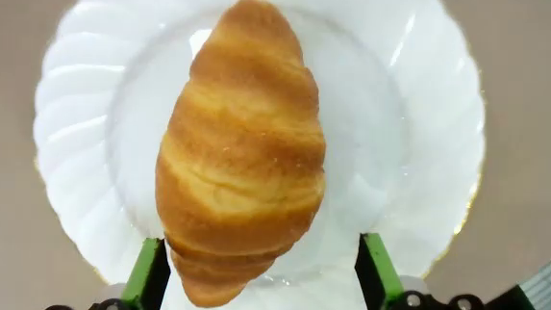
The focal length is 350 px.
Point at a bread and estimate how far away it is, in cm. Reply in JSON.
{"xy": [241, 142], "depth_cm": 11.6}
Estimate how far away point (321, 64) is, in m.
0.140
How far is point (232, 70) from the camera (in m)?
0.116
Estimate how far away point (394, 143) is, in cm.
15.0
